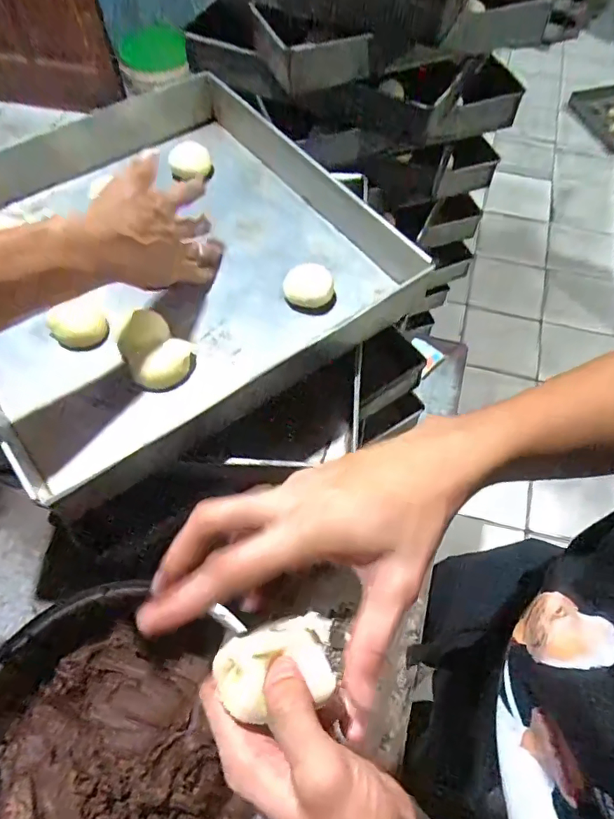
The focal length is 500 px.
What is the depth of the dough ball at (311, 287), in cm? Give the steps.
Edges: (282, 286), (334, 286)
Real size ≈ 6.0 cm
Size in the image = 334 - 282 = 52 px
Distance from the camera = focal length · real size / size in the image = 500 · 6.0 / 52 = 57.7 cm
